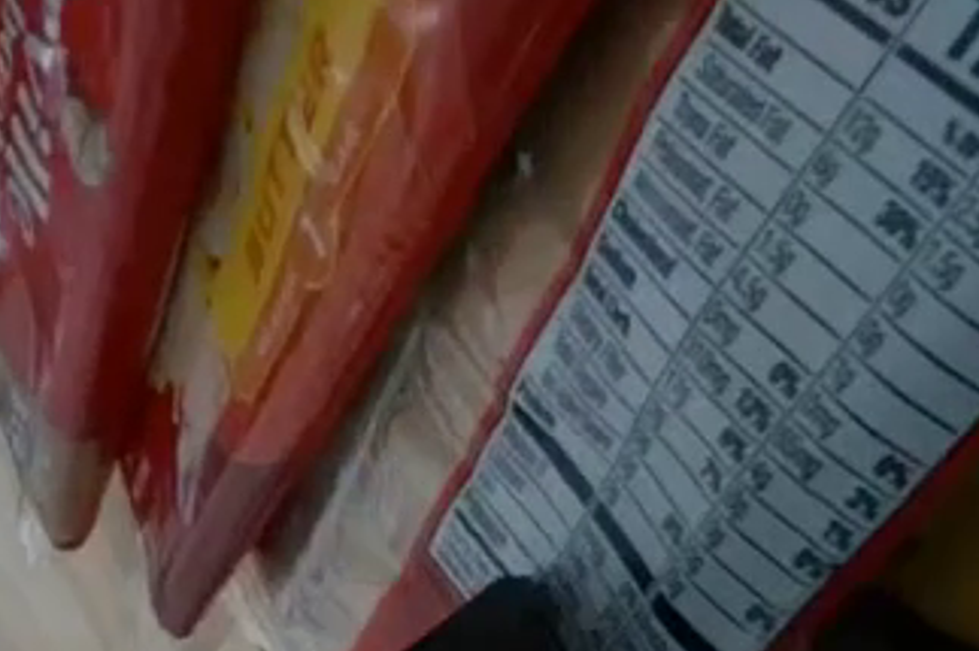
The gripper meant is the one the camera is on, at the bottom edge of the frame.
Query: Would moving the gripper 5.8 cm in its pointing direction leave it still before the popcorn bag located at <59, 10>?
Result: no
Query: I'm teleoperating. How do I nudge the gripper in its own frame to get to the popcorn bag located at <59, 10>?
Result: left: 8 cm, up: 7 cm and forward: 4 cm
